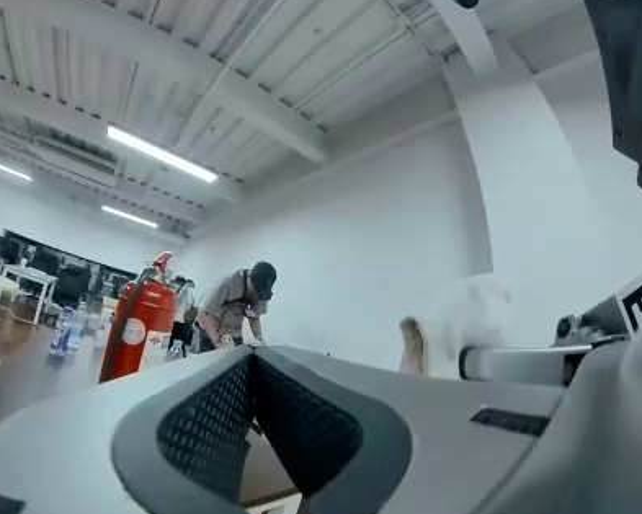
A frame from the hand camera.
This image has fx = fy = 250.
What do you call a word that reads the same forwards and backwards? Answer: A palindrome
Which one's further back, point <422, 178> or point <66, 268>? Answer: point <66, 268>
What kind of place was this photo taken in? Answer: An indoor workspace or office
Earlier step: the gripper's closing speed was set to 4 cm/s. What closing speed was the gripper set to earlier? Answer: 4 cm/s
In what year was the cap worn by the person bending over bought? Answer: Can't tell from the photo
Point <361, 336> and the fire extinguisher seen at <134, 322>: which is further from the camera? Answer: point <361, 336>
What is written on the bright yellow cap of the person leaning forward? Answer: The person's cap is dark, not bright yellow.
